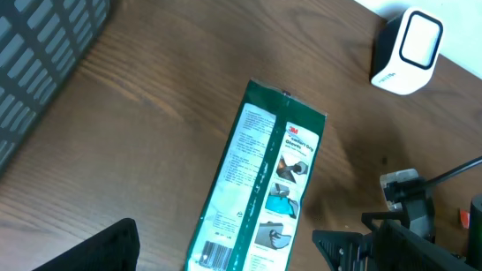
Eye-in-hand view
If only the left half of the picture were blacked out, would the grey slatted basket at (39, 12) be mostly blacked out too? Yes.
Turn this picture through a half turn: is the grey slatted basket at (39, 12) then on the left or right of it? Right.
